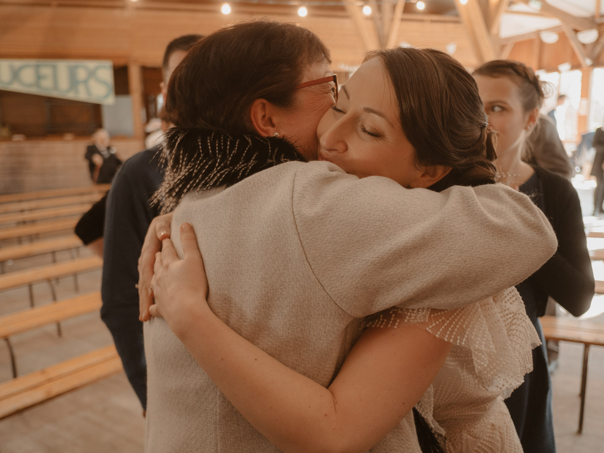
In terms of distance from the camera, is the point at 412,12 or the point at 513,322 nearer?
the point at 513,322

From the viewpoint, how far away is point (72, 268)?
4292 millimetres

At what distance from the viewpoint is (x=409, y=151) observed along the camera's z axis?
35.5 inches

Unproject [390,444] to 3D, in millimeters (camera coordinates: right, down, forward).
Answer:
(150, 371, 808)

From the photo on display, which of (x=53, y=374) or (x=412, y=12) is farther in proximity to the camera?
(x=412, y=12)

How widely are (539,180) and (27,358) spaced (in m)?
3.98

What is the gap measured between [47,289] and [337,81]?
225 inches

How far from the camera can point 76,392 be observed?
3.45m

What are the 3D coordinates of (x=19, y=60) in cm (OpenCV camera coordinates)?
(-641, -378, 1111)

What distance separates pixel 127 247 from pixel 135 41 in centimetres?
1153

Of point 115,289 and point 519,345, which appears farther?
point 115,289

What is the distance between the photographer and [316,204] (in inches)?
26.9

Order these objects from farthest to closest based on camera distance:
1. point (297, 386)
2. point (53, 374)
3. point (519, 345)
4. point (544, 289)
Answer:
point (53, 374)
point (544, 289)
point (519, 345)
point (297, 386)

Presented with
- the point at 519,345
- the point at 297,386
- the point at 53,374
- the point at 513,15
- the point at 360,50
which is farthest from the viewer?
the point at 513,15

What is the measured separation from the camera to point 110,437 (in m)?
2.90

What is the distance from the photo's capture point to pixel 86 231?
73.5 inches

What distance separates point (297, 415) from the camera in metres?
0.69

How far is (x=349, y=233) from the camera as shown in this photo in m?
0.66

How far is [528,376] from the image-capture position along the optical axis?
1.53 metres

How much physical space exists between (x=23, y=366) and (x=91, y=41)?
9867mm

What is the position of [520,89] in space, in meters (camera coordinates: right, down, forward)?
(0.84, -0.53, 1.80)

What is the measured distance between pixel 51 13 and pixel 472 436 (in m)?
13.1

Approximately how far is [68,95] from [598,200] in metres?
11.7
